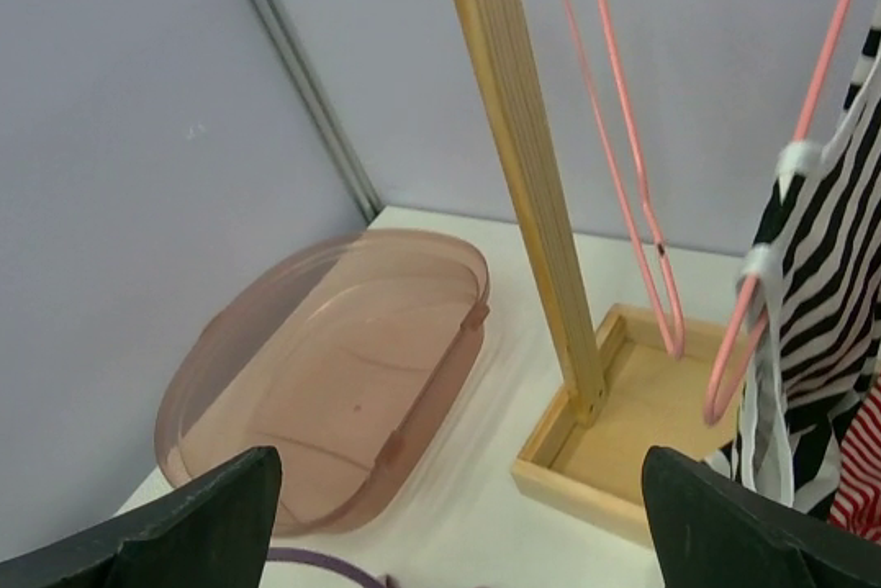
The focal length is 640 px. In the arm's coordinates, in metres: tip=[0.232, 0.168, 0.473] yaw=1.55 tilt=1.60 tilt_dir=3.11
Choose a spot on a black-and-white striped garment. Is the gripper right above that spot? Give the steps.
Black-and-white striped garment: at (826, 251)
Going straight down, the gripper lands: below the image
Error right in the image ≈ 0.149 m
Error up in the image ≈ 0.167 m
Image right, in the arm's axes = (cos(yaw), sin(yaw)) = (cos(1.55), sin(1.55)) = (0.021, 1.000)
Image up, in the arm's axes = (-sin(yaw), cos(yaw)) = (-1.000, 0.021)
Move = error right × image right + error up × image up = 0.149 × (0.021, 1.000) + 0.167 × (-1.000, 0.021) = (-0.164, 0.153) m
Target = tip + move = (0.232, 0.168) + (-0.164, 0.153) = (0.068, 0.321) m
Distance to move = √((-0.164)² + 0.153²) = 0.224 m
Lined up (within 0.02 m)? 0.224 ≥ 0.02, so no
